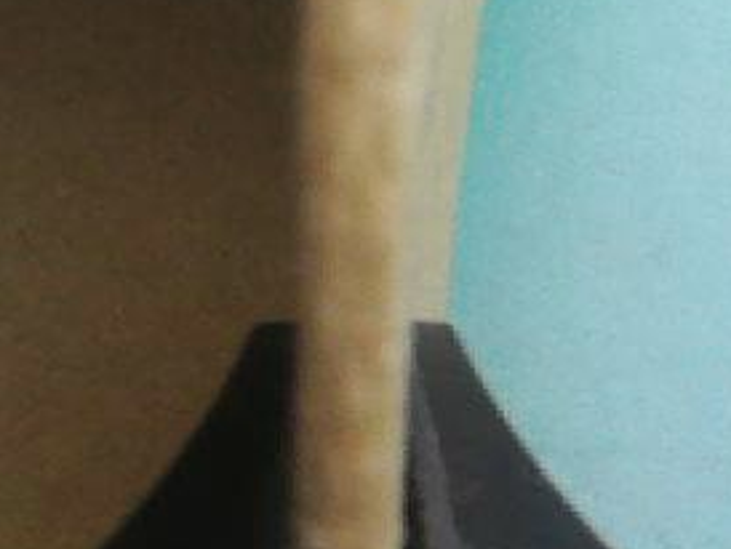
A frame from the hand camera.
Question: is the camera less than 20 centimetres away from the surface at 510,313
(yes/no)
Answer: No

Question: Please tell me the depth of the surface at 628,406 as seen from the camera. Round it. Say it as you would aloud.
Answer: Twenty-four centimetres

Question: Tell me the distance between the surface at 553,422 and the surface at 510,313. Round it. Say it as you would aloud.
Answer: Two centimetres

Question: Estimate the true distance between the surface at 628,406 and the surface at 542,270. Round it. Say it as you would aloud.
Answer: Three centimetres

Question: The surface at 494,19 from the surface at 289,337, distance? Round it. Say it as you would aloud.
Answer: Eighteen centimetres

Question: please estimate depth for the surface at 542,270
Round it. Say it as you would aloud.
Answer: Twenty-five centimetres

